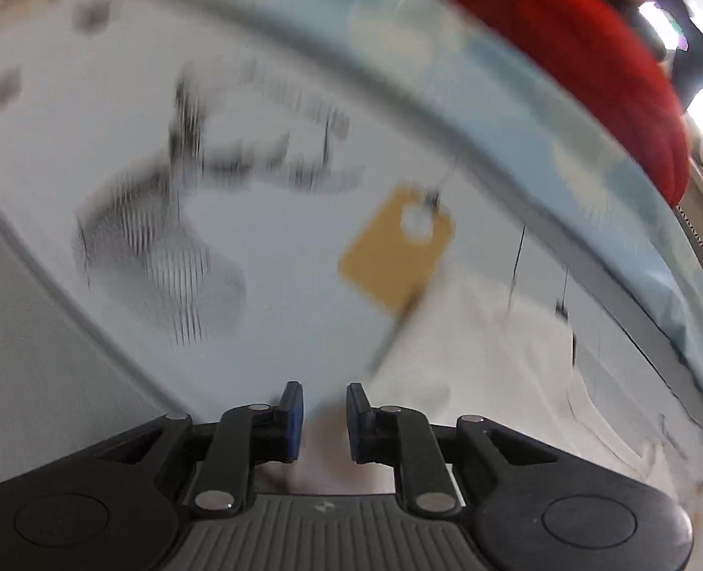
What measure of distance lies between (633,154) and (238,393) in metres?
0.646

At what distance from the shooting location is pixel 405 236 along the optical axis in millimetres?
280

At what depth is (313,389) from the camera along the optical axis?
200mm

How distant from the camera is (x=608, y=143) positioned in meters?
0.455

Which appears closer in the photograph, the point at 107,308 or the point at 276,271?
the point at 107,308

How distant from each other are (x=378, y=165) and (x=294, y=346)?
6.97 inches

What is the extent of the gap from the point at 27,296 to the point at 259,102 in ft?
0.784

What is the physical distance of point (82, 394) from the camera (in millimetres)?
148

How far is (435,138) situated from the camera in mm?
369

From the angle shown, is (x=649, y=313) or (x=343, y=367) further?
(x=649, y=313)

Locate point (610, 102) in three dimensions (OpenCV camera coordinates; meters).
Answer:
(0.400, -0.282, 0.426)

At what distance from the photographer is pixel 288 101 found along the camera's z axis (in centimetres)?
30.8

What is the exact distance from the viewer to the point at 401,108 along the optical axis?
37.2 centimetres

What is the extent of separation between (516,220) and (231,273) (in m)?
0.287

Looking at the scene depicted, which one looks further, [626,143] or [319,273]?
[626,143]

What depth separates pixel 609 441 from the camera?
27.5 cm

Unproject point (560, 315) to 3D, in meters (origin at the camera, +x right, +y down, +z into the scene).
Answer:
(0.200, 0.027, 0.320)

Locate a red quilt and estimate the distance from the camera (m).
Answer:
(566, 49), 0.409 m
